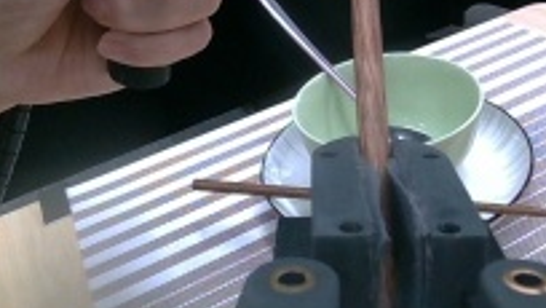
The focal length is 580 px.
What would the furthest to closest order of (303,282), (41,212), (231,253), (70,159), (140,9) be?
(70,159)
(41,212)
(231,253)
(140,9)
(303,282)

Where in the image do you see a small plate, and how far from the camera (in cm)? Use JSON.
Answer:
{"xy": [504, 154], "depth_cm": 38.4}

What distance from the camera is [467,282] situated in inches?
2.96

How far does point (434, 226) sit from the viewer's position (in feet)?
0.253

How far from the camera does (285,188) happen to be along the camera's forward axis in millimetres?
378

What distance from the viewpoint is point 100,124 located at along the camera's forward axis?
135.7 cm

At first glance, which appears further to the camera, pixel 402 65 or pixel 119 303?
pixel 402 65

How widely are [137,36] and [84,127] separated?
117.0 cm

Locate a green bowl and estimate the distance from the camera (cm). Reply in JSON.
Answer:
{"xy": [400, 100], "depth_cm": 41.7}

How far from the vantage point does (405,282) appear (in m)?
0.082

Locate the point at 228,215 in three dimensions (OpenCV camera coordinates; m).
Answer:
(-0.030, 0.044, 0.420)

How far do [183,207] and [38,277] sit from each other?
107 mm

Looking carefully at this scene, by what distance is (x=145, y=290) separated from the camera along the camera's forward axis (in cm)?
37.8

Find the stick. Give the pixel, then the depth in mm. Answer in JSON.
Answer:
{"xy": [368, 44], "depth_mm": 106}

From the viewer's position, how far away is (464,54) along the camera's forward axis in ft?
1.773

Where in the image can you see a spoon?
[306,38]

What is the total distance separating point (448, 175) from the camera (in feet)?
0.303

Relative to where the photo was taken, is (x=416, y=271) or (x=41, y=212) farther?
(x=41, y=212)

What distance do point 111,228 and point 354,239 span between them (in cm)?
38.4

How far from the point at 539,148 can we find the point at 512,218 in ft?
0.256

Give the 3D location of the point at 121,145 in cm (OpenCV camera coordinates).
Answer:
(-35.3, -1.9, 141.3)
